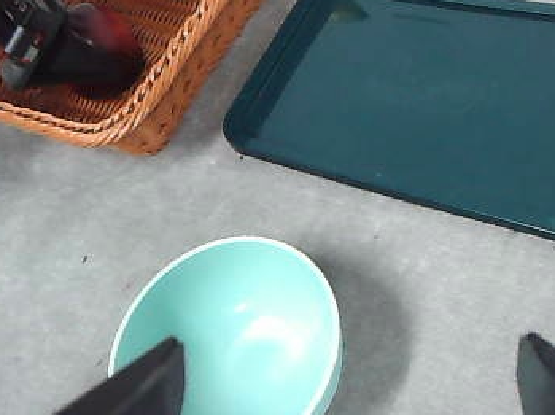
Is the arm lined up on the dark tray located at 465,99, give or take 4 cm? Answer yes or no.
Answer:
no
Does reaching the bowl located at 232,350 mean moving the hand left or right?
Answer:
Easy: left.
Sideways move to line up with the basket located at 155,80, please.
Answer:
12.3 cm to the left to line up with the basket located at 155,80.
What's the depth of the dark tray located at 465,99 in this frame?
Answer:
About 45.2 cm from the camera.
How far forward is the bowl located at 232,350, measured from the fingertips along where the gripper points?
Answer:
About 24.3 cm along the axis.
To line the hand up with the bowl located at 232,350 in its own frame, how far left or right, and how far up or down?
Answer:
To center the bowl located at 232,350 on the tool axis, the gripper moves 6.6 cm to the left and 16.2 cm down.
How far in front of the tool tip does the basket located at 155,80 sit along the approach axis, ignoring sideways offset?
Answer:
34.4 cm in the pointing direction.
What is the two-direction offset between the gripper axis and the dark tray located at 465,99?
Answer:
The sideways and vertical offset from the gripper's axis to the dark tray located at 465,99 is 7.3 cm to the right and 4.0 cm down.
